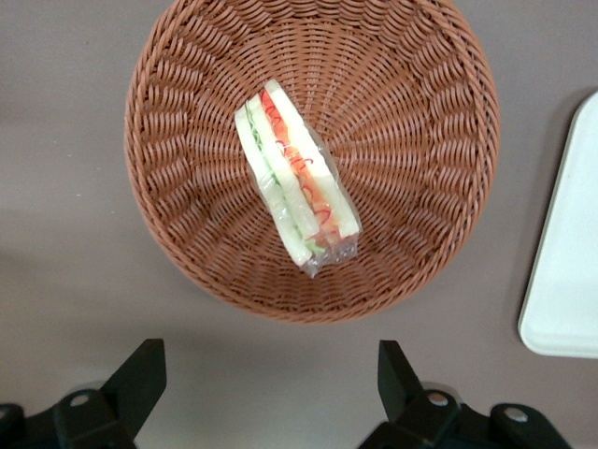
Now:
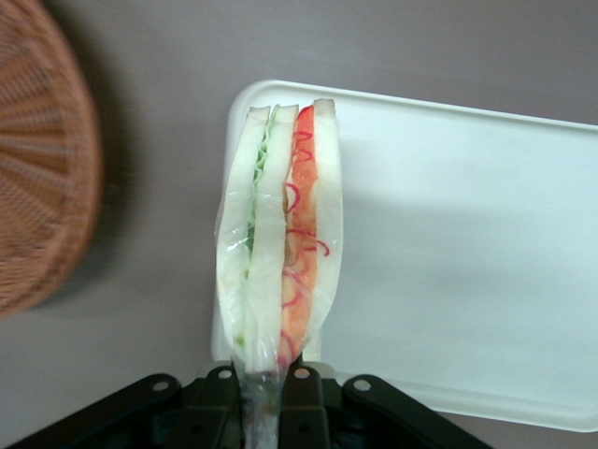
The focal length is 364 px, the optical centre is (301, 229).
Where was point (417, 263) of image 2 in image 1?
out of view
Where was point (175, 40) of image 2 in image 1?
[526, 52]
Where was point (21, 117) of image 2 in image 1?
[386, 132]
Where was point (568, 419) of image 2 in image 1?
out of view
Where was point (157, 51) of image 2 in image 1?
[508, 64]
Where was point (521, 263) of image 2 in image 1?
out of view
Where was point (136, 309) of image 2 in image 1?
[447, 296]
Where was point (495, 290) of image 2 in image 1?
out of view
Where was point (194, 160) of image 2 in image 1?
[526, 158]
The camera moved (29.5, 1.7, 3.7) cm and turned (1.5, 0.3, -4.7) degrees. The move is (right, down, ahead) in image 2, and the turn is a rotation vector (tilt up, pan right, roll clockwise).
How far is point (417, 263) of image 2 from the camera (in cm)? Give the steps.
In image 1: out of view, so can't triangulate
Depth by eye ≈ 30.7 cm
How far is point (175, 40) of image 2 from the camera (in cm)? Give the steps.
In image 1: (526, 52)
Lens distortion: small
Without the rotation = (526, 52) rotated by (-1.5, -0.3, 4.7) degrees = (534, 83)
Shift in x = 534 − 175 = 359 px
Pixels from centre = 534 − 301 = 233 px
Depth = (focal length × move right − pixels from centre × move ahead) / shift = (364 × 29.5 − 233 × 3.7) / 359 = (10738 − 862.1) / 359 = 9875.9 / 359 = 27.5 cm
